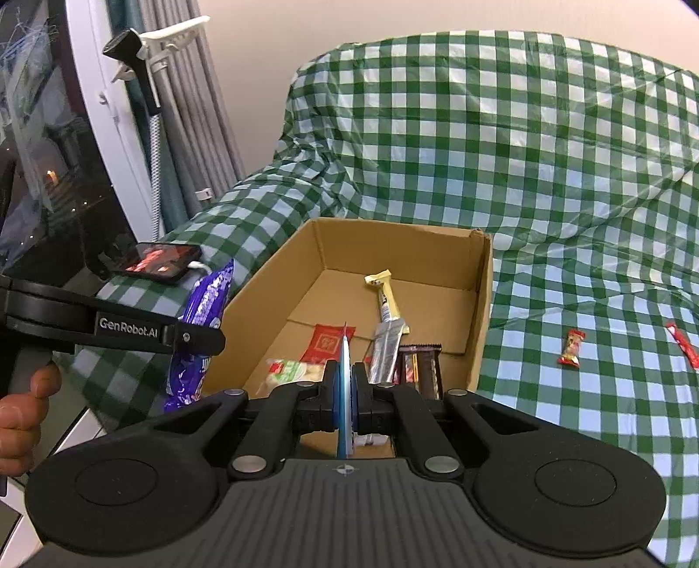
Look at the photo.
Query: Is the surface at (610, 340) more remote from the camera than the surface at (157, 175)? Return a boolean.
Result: False
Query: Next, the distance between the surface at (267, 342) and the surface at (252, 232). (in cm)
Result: 18.5
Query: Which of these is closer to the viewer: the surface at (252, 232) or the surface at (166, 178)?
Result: surface at (252, 232)
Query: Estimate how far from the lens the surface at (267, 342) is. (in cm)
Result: 44.4
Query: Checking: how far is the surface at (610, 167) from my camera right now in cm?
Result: 43.0
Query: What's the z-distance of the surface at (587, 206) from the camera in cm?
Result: 46.4
